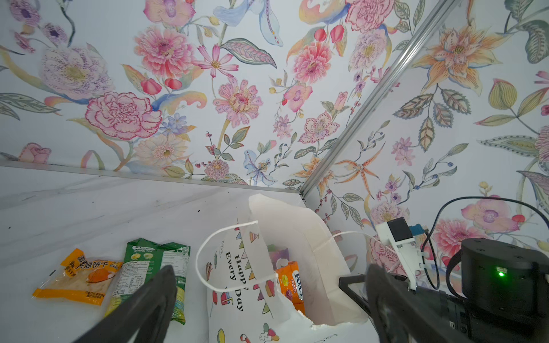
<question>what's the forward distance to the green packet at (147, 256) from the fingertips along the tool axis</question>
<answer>Something like 23.0 centimetres.</answer>
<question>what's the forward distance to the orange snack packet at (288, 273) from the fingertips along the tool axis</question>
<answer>Something like 17.6 centimetres.</answer>
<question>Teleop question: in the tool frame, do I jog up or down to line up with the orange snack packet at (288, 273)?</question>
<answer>Move the gripper down.</answer>
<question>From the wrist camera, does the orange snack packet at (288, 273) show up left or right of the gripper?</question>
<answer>Right, I think.</answer>
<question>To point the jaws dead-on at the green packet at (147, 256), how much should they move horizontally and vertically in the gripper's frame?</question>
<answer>Go 26.2 centimetres to the left and 25.7 centimetres down.</answer>
